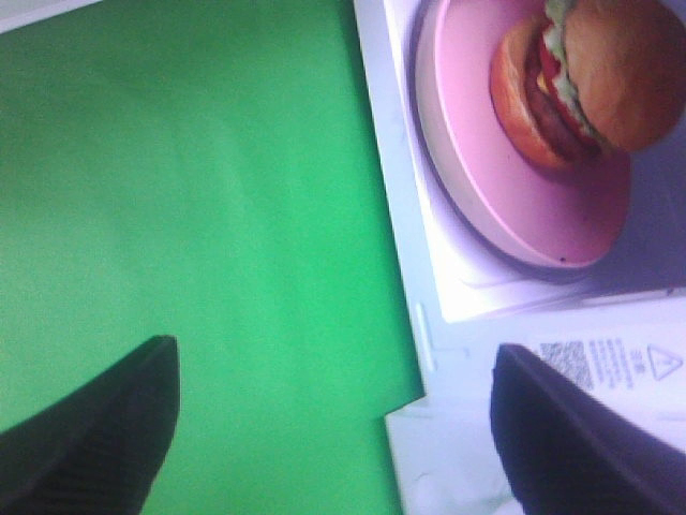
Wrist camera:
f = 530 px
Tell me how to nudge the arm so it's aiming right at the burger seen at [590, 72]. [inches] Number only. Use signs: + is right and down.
(+5.8, -2.0)
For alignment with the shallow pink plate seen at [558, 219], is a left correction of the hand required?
no
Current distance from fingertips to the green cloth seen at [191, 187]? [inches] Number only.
7.3
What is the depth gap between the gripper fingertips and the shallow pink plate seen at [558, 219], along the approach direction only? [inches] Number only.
9.4
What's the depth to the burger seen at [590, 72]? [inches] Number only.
12.3
